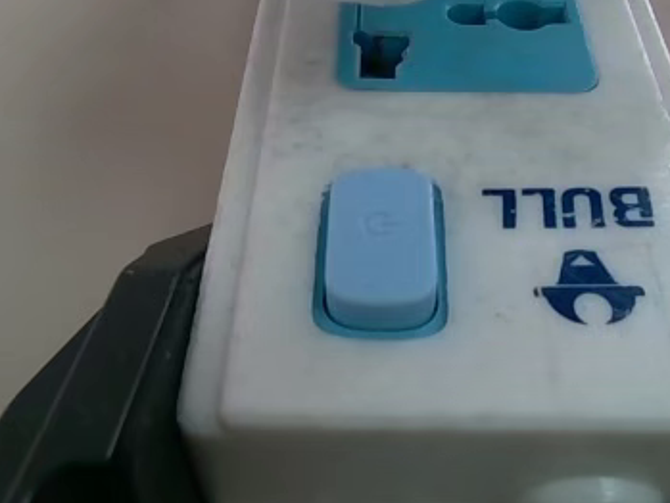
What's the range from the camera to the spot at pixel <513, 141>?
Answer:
87 mm
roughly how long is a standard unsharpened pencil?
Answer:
About 19 cm
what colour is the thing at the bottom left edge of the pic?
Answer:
It's black.
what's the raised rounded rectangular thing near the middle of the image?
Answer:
It's a power button.
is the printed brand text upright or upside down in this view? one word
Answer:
Upside-down
